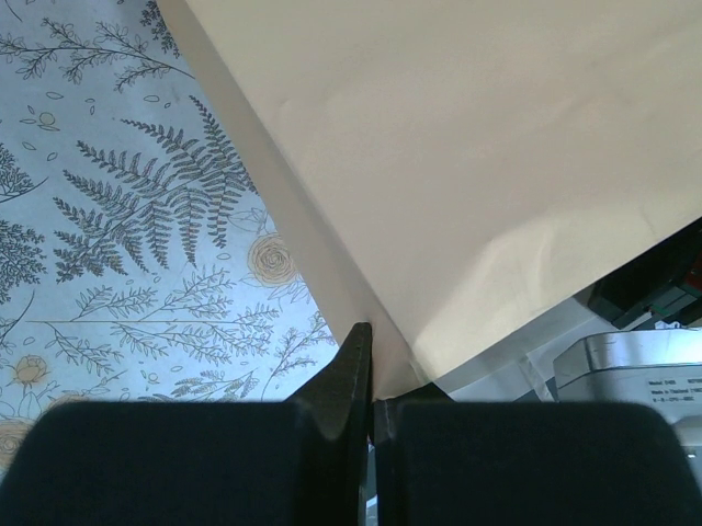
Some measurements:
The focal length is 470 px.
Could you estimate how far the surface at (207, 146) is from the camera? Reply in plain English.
Depth: 0.316 m.
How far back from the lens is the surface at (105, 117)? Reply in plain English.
Somewhere near 0.296 m.
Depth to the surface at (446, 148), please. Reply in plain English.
Maybe 0.124 m.
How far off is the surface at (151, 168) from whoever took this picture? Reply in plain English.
Looks like 0.311 m.
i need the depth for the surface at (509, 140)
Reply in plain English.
I'd say 0.121 m.
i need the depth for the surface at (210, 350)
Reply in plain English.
0.353 m or so.
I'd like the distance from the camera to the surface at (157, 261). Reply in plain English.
It's about 0.327 m away.
